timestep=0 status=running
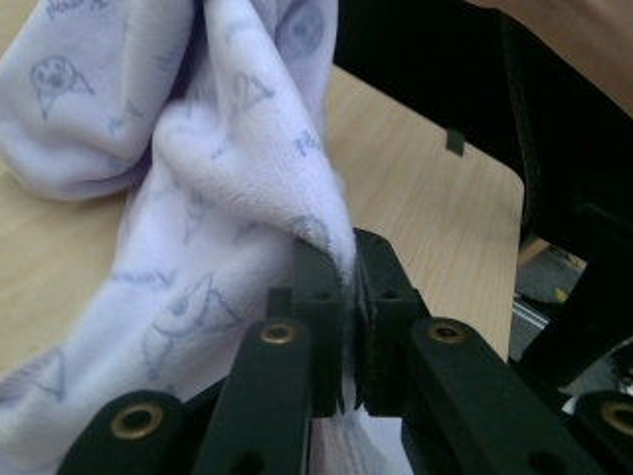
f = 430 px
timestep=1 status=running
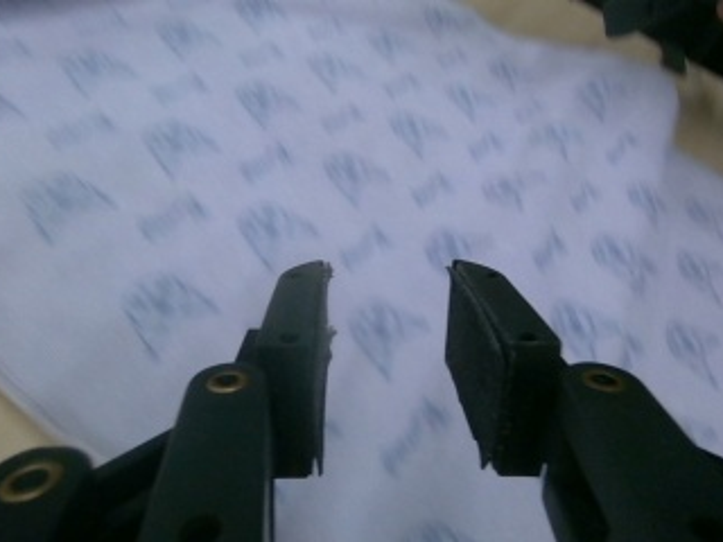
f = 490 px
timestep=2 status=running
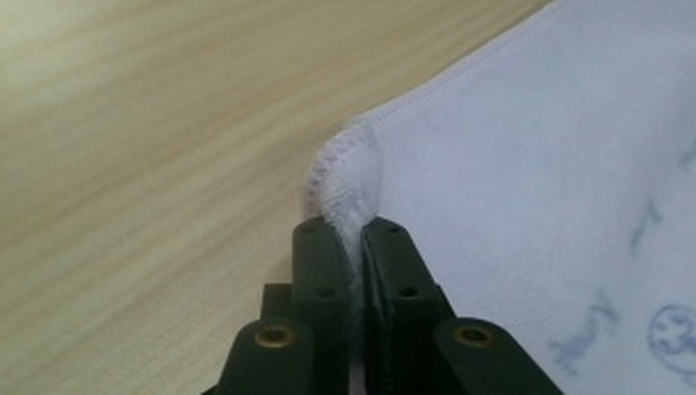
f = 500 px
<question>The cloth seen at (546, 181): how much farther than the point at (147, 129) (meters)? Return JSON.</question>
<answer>{"answer_m": 0.028}</answer>
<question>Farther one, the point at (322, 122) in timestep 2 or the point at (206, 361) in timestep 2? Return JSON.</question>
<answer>{"answer": "point at (322, 122) in timestep 2"}</answer>
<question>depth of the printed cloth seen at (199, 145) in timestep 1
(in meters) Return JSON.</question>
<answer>{"answer_m": 0.215}</answer>
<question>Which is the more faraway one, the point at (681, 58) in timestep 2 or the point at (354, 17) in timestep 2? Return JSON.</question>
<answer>{"answer": "point at (681, 58) in timestep 2"}</answer>
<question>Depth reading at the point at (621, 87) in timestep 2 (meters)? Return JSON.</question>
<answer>{"answer_m": 0.199}</answer>
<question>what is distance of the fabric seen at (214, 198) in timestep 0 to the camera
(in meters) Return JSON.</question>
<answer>{"answer_m": 0.128}</answer>
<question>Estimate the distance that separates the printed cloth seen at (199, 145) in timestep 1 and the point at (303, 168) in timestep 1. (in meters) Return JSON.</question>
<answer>{"answer_m": 0.047}</answer>
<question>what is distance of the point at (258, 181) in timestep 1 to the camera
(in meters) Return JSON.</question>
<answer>{"answer_m": 0.212}</answer>
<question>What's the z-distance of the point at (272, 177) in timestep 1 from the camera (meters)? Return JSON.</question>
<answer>{"answer_m": 0.216}</answer>
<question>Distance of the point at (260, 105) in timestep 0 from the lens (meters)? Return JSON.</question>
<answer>{"answer_m": 0.113}</answer>
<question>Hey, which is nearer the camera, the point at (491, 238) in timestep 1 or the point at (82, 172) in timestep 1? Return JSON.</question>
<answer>{"answer": "point at (82, 172) in timestep 1"}</answer>
